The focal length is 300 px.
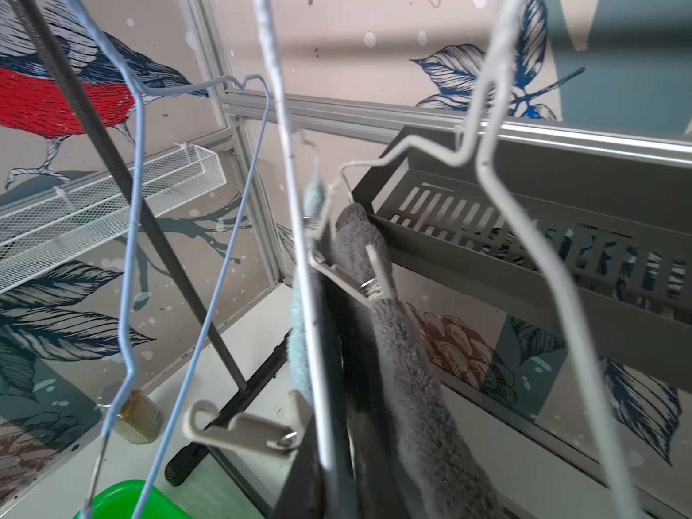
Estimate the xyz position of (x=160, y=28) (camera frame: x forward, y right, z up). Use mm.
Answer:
(471, -299, 347)

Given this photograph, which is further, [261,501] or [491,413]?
[491,413]

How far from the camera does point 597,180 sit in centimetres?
25.3

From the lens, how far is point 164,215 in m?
0.574

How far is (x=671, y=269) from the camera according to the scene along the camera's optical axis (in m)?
0.231

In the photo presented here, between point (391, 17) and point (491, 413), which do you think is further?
point (491, 413)

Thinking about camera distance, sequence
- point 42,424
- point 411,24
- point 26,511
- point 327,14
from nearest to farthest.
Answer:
point 411,24 < point 327,14 < point 26,511 < point 42,424

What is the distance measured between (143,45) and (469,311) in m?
0.654

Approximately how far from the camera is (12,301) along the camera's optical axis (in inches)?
17.36

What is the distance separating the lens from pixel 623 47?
24.7 centimetres

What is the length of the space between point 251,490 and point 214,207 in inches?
19.54

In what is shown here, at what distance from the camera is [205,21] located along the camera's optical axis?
49.0cm

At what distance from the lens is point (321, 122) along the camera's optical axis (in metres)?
0.427

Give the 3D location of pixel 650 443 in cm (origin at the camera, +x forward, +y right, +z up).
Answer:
(40.3, 40.1, -22.6)

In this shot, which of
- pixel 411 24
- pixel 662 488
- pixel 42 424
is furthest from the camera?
pixel 42 424

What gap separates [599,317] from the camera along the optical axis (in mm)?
189

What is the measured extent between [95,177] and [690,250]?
2.259 ft

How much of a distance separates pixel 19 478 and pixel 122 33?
2.391 ft

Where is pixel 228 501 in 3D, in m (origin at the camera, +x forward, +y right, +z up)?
(0.438, -0.175, -0.335)

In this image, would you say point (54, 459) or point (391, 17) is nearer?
point (391, 17)

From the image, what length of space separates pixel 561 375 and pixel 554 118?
33.7 cm

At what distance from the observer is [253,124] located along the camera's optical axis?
0.583 metres

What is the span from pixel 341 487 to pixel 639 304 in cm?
27.0
